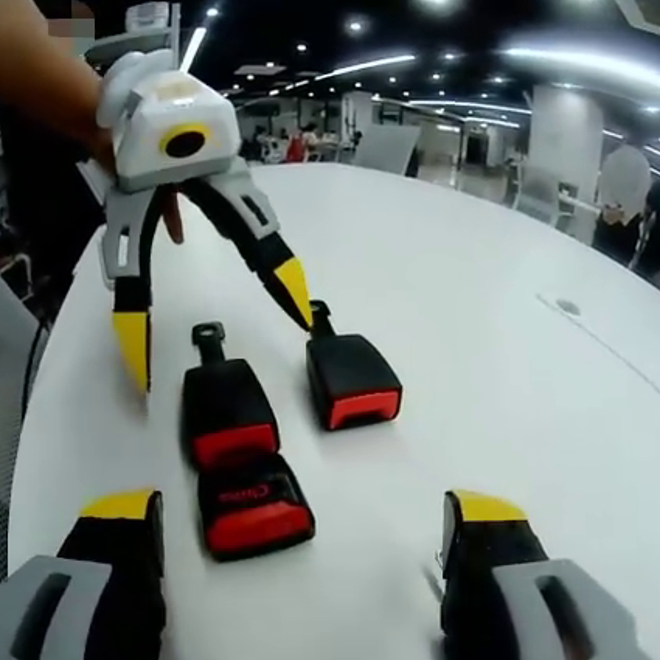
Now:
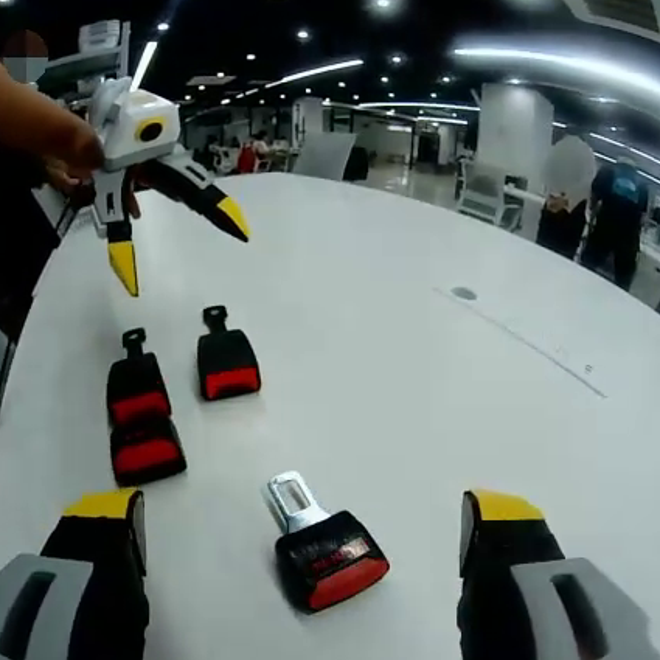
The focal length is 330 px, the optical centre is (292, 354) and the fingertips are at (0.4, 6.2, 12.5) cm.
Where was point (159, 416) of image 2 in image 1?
[267, 459]
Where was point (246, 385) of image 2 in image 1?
[380, 413]
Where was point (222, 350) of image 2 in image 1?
[345, 364]
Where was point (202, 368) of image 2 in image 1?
[319, 388]
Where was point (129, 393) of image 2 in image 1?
[216, 422]
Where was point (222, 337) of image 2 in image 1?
[338, 345]
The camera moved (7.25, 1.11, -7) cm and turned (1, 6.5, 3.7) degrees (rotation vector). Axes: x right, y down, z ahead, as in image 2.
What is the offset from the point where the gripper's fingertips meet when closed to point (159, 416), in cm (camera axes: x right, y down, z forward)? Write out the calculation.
Same point in image 1: (267, 459)
Lens distortion: too large to triangulate
Depth by eye: about 23.4 cm
Right of the camera: about -10.1 cm
Down from the camera: about 4.7 cm
From the fingertips = (right, down, depth) - fingertips = (-10.1, 4.7, 23.4) - (0.4, 6.2, 12.5) = (-10.5, -1.5, 10.9) cm
Would the fingertips close on that exact spot? no
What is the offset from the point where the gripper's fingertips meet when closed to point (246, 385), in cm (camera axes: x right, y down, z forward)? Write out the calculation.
Same point in image 1: (380, 413)
Lens distortion: small
Without the rotation = (380, 413) rotated by (-1, -6.5, -3.7) degrees = (345, 413)
Parallax in x = 345 - 246 = 99 px
Pixels from centre = 345 - 292 = 53 px
Depth = (focal length * move right - pixels from centre * move ahead) / parallax = (330 * 7.25 - 53 * (-7)) / 99 = (2392.5 - (-371)) / 99 = 2763.5 / 99 = 27.9 cm
Right of the camera = (x - centre x) * depth / focal length = (246 - 292) * 27.9 / 330 = -3.9 cm
Down from the camera = (y - centre y) * depth / focal length = (385 - 354) * 27.9 / 330 = 2.6 cm
From the fingertips = (right, down, depth) - fingertips = (-3.9, 2.6, 27.9) - (0.4, 6.2, 12.5) = (-4.3, -3.6, 15.4) cm
Would the fingertips close on that exact spot? no
